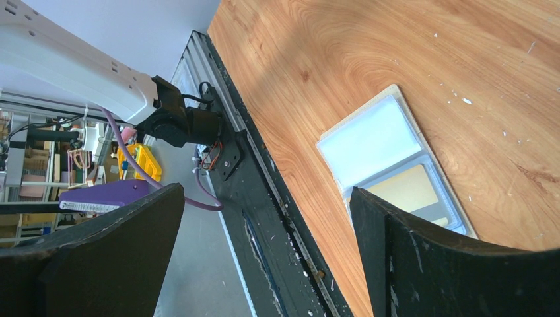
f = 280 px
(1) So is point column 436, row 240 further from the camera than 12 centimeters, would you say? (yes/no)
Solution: No.
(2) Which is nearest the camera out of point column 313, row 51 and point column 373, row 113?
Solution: Point column 373, row 113.
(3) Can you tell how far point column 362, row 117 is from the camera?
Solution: 27.9 centimeters.
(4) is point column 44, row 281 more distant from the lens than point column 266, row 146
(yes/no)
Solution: No.
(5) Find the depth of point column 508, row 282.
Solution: 5.1 centimeters.
